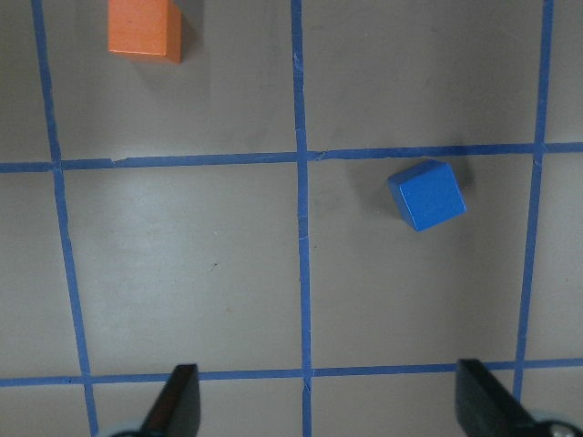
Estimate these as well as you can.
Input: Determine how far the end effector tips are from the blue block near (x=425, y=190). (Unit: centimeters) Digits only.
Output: 25.4
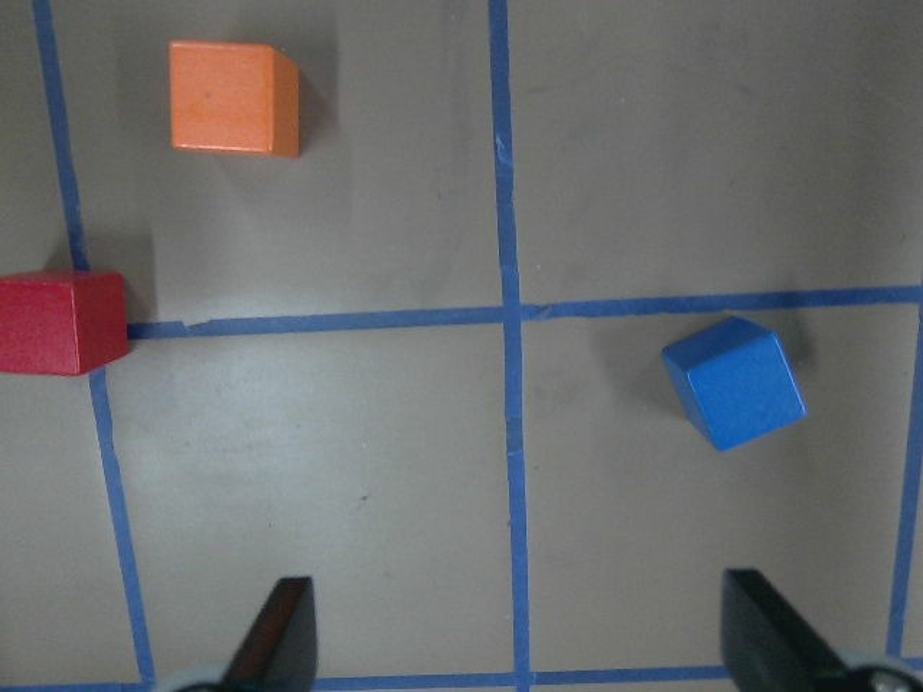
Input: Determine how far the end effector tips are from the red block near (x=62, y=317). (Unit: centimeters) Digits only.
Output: 28.7
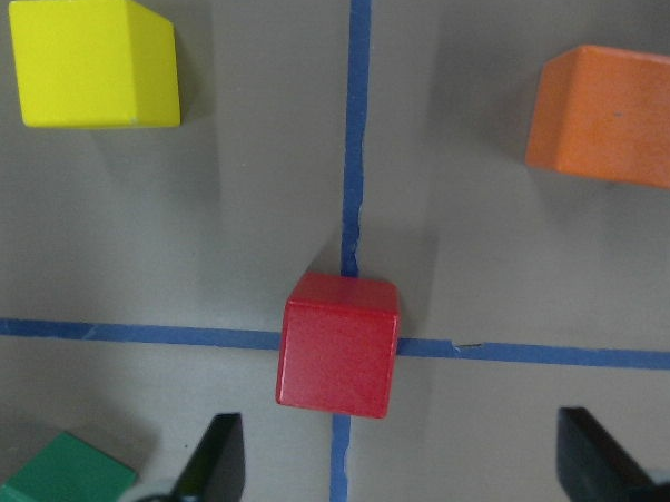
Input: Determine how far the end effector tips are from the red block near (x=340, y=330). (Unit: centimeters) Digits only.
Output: 6.2
